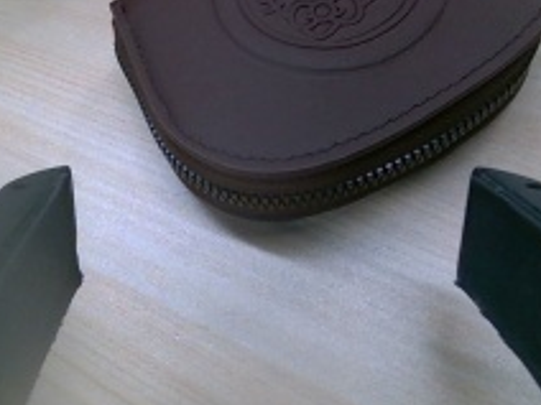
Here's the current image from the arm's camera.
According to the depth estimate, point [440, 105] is 12.1 centimetres from the camera.
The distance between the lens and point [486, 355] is 12.6 centimetres.
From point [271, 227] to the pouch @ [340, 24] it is 5.4 centimetres.
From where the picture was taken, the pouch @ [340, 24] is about 13.4 centimetres away.
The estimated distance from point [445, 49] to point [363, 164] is 3.3 centimetres.
